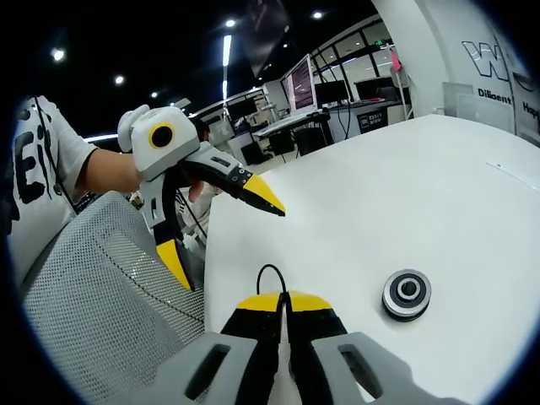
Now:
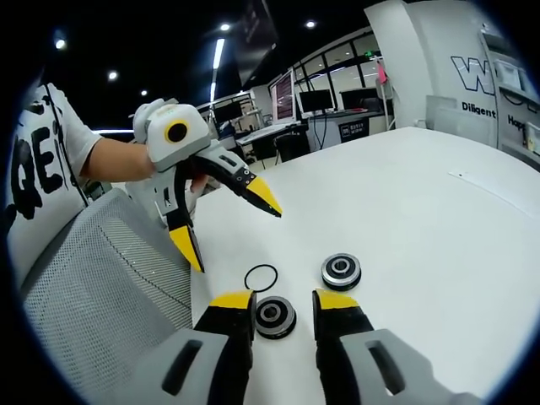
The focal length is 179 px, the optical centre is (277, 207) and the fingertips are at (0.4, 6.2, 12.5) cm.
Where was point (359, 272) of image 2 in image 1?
[428, 296]
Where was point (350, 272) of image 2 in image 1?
[420, 297]
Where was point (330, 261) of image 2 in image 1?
[395, 280]
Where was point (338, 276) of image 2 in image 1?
[405, 303]
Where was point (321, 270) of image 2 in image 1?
[382, 293]
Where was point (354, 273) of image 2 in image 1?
[424, 300]
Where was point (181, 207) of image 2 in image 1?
[170, 218]
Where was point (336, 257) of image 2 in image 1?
[402, 276]
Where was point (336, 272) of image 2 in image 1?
[403, 297]
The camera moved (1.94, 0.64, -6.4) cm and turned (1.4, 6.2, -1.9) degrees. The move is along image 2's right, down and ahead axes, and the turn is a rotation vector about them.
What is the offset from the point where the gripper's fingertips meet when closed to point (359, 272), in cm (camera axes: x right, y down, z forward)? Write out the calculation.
Same point in image 1: (428, 296)
Lens distortion: too large to triangulate
Depth by eye ≈ 15.9 cm
Right of the camera ≈ 8.3 cm
Down from the camera ≈ 6.5 cm
From the fingertips = (right, down, depth) - fingertips = (8.3, 6.5, 15.9) - (0.4, 6.2, 12.5) = (7.9, 0.3, 3.4) cm
Between the fingers? no
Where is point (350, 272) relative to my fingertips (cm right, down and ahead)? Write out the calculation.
Same point in image 1: (420, 297)
Lens distortion: too large to triangulate
Depth by eye ≈ 16.0 cm
Right of the camera ≈ 7.2 cm
Down from the camera ≈ 6.4 cm
From the fingertips = (right, down, depth) - fingertips = (7.2, 6.4, 16.0) - (0.4, 6.2, 12.5) = (6.8, 0.2, 3.5) cm
Between the fingers? no
